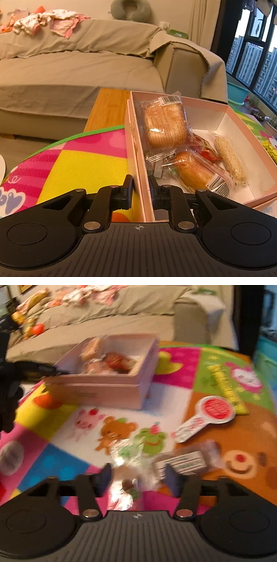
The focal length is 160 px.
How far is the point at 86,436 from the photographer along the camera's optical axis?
0.24m

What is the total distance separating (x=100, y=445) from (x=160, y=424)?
0.10 meters

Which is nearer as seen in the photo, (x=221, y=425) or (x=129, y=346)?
(x=221, y=425)

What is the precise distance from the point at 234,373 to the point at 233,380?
0.106ft

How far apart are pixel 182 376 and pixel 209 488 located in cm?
28.3

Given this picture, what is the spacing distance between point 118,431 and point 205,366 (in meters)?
0.26

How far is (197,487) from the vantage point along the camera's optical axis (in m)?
0.08

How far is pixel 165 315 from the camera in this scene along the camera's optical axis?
3.344ft

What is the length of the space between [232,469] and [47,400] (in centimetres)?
37.9

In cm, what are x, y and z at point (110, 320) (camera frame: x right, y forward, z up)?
(-21.6, 104.4, 80.8)

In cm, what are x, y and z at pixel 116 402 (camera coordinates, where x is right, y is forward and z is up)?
(-3.7, 26.6, 3.6)

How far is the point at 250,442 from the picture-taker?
194mm

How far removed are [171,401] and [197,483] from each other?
209 millimetres

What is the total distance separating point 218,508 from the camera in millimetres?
53

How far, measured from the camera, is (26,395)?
14.26 inches

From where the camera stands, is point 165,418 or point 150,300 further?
point 150,300

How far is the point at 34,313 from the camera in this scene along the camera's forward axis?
4.388 feet

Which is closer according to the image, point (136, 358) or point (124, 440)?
point (124, 440)

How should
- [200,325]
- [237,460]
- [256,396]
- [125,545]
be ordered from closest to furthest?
[125,545] < [237,460] < [256,396] < [200,325]

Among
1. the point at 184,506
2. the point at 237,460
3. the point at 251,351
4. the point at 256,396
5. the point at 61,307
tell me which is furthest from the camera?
the point at 61,307

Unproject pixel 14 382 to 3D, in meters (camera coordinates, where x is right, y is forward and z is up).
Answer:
(-0.203, 0.196, 0.070)

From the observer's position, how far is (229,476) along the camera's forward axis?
0.17 meters

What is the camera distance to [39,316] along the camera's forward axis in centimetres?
138.1
